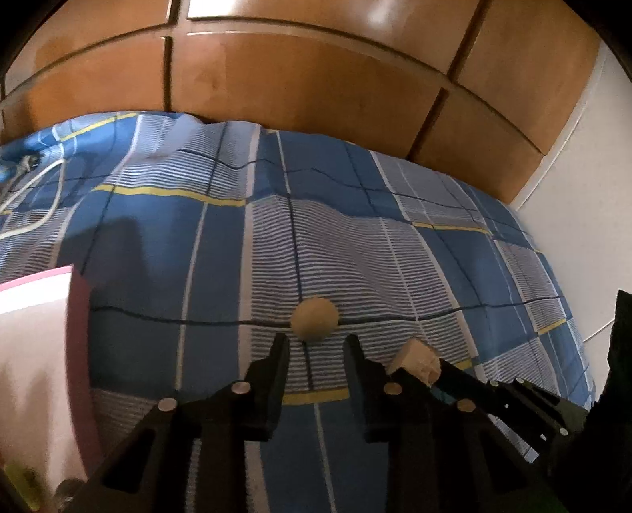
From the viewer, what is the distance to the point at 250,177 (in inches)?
8.34

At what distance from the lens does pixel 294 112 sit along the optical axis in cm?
29.9

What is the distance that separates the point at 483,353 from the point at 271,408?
18.8 centimetres

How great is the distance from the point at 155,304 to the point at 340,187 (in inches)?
7.89

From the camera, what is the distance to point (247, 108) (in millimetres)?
282

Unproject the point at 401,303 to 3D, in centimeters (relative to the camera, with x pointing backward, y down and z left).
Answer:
(-17.8, 3.6, -6.6)

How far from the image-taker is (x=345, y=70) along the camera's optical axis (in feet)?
0.848

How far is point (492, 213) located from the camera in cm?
35.7

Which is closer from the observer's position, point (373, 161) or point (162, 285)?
point (162, 285)

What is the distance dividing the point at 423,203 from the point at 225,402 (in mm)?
300

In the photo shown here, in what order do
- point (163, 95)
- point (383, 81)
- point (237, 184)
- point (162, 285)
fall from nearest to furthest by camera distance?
point (162, 285) → point (237, 184) → point (163, 95) → point (383, 81)

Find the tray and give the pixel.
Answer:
(33,302)

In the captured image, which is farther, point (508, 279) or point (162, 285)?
point (508, 279)

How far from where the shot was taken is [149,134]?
8.75 inches

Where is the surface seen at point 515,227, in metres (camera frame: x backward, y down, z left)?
(-0.369, -0.068, -0.398)

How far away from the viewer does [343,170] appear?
0.274m

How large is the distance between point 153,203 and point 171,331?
0.112 m

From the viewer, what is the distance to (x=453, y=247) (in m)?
0.242
